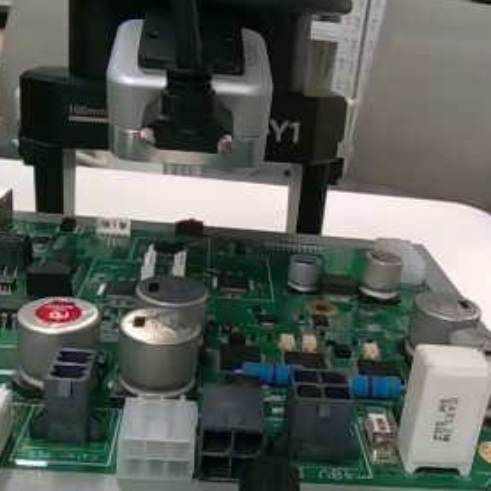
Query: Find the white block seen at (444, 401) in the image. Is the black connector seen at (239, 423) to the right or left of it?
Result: Left.
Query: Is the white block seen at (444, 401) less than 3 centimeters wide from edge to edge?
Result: Yes.
